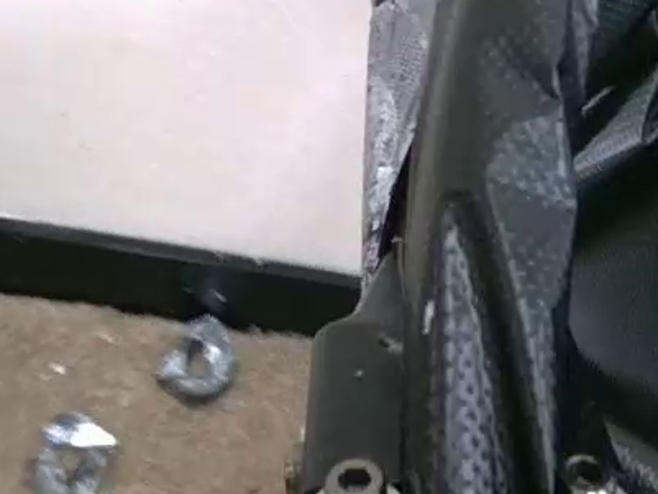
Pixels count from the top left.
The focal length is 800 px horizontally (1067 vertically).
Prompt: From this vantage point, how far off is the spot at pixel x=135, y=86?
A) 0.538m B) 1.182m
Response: A)

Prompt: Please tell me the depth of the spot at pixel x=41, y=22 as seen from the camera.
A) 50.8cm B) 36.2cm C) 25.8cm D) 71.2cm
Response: A)

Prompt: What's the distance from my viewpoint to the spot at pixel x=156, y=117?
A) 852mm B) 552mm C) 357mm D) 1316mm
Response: B)

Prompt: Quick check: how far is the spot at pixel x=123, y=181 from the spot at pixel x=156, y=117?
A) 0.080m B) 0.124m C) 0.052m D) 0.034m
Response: C)

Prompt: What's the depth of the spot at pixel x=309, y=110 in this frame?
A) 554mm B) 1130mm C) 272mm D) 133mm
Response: A)

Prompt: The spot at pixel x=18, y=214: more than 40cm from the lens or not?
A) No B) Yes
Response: B)

